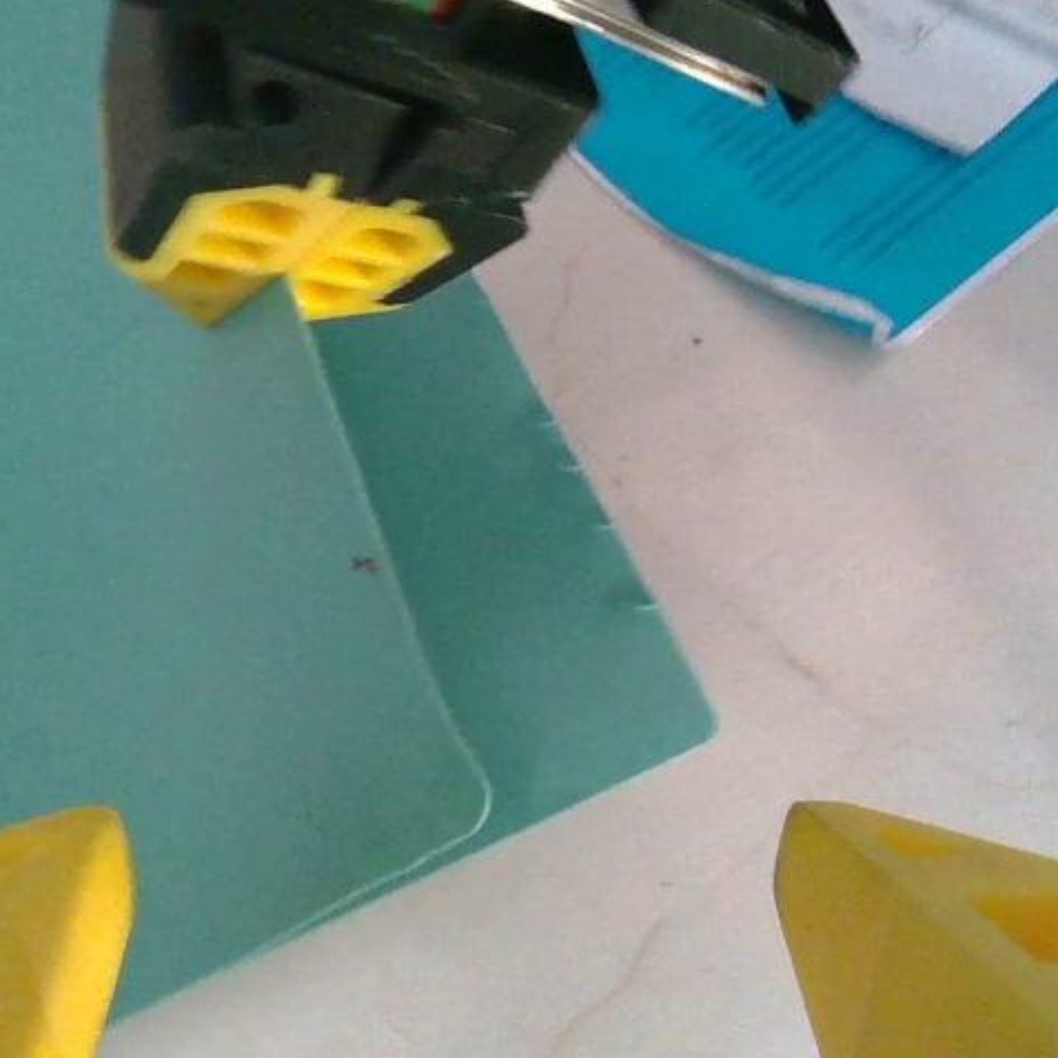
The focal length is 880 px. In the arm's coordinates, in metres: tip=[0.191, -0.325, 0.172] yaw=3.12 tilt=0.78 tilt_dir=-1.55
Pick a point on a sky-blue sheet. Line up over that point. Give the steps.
Sky-blue sheet: pixel (837, 180)
Going straight down, the gripper lands at: (460, 843)
Error right in the picture ≈ 0.124 m
Error up in the picture ≈ 0.202 m
Picture right, in the arm's axes = (cos(yaw), sin(yaw)) = (cos(3.12), sin(3.12)) = (-1.000, 0.022)
Picture up, in the arm's axes = (-sin(yaw), cos(yaw)) = (-0.022, -1.000)
Move = error right × picture right + error up × picture up = 0.124 × (-1.000, 0.022) + 0.202 × (-0.022, -1.000) = (-0.128, -0.199) m
New position = tip + move = (0.191, -0.325) + (-0.128, -0.199) = (0.063, -0.524) m
Distance to move = √((-0.128)² + (-0.199)²) = 0.237 m
Lined up before moving (within 0.02 m)? 0.237 ≥ 0.02, so no
